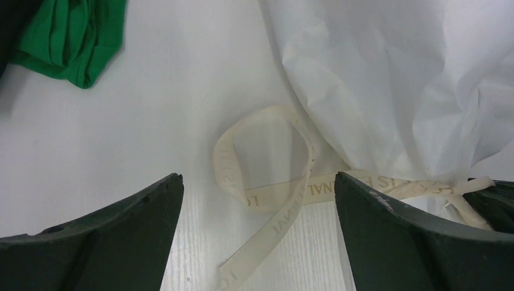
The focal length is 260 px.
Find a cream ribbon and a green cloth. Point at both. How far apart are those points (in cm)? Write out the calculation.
Cream ribbon: pixel (282, 197), depth ~ 24.0 cm
Green cloth: pixel (70, 40), depth ~ 22.1 cm
Difference in the image plane ~ 22.8 cm
Depth difference = 24.0 - 22.1 = 1.9 cm
Distance = sqrt(difference in the image plane**2 + depth difference**2) = sqrt(22.8**2 + 1.9**2) = 22.9 cm
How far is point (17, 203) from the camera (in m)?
0.220
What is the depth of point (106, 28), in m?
0.239
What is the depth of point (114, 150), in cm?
23.2
